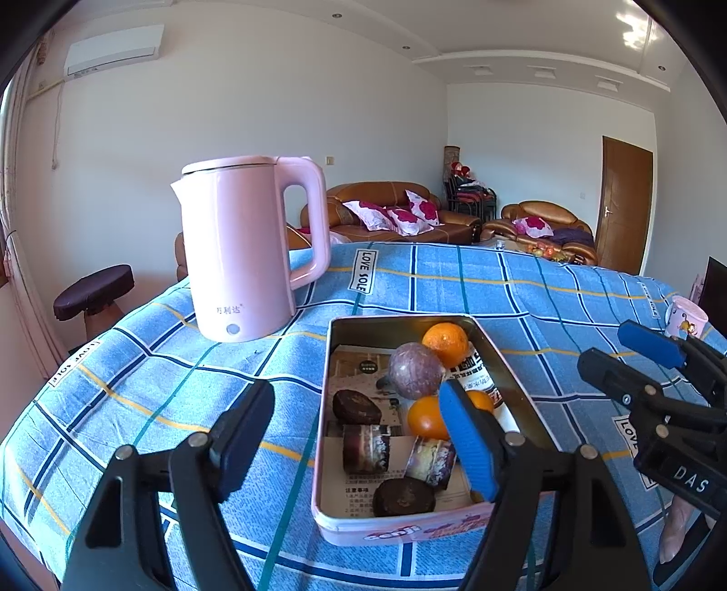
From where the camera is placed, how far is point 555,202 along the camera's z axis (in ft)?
9.857

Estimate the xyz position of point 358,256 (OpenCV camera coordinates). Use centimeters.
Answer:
(0.5, -8.9, 44.7)

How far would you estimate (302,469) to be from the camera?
16.8cm

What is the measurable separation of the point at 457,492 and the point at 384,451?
62mm

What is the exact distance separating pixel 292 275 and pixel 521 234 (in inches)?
129.60

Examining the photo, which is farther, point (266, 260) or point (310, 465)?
point (266, 260)

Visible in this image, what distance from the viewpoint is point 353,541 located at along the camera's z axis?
4.44 inches

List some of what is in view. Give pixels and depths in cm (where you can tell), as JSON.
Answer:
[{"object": "dark stool", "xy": [92, 291]}, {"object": "pink tin tray", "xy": [492, 358], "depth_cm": 22.6}, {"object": "tall pink kettle", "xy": [245, 254], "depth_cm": 28.9}, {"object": "purple round fruit", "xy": [416, 377], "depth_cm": 20.7}]

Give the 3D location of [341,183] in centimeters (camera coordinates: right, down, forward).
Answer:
(-14.6, -132.8, 268.5)

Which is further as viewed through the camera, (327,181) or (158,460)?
(327,181)

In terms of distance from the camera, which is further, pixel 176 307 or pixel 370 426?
pixel 176 307

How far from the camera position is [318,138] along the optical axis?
7.571 feet

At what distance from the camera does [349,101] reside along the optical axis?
2.366m

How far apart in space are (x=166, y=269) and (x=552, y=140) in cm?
486.5

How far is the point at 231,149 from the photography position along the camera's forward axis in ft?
5.857

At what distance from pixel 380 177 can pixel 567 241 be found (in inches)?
94.74

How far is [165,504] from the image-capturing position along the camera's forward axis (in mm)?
121

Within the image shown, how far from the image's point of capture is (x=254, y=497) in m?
0.142
